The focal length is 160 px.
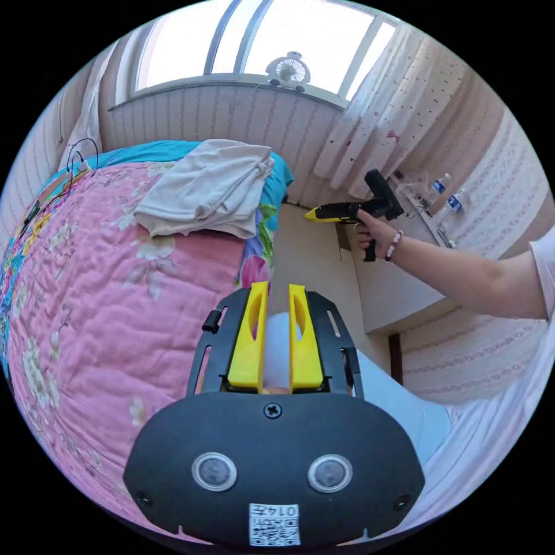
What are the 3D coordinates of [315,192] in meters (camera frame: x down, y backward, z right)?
(-0.853, -1.375, 0.331)

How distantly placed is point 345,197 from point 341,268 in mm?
685

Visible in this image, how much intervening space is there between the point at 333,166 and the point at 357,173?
0.658 ft

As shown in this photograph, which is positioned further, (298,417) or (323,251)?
(323,251)

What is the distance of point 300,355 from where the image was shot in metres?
0.071

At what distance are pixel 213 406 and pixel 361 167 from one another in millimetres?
1393

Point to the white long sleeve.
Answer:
(208, 188)

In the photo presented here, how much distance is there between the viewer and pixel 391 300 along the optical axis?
893 mm

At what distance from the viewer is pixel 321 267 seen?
127.0 cm

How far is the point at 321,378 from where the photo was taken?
6.1cm

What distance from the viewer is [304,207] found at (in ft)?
5.093

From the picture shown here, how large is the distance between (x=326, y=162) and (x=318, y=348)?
140.6cm

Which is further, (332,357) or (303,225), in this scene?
(303,225)

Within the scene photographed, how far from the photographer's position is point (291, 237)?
1335mm

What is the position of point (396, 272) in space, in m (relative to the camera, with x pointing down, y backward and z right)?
(-0.070, -0.870, 0.732)

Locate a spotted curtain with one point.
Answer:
(381, 121)

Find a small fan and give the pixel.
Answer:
(287,69)

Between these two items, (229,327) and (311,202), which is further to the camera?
(311,202)

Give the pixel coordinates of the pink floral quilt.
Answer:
(115, 300)

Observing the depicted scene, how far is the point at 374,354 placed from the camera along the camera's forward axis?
102.6cm

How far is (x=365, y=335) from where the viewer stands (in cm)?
108.6
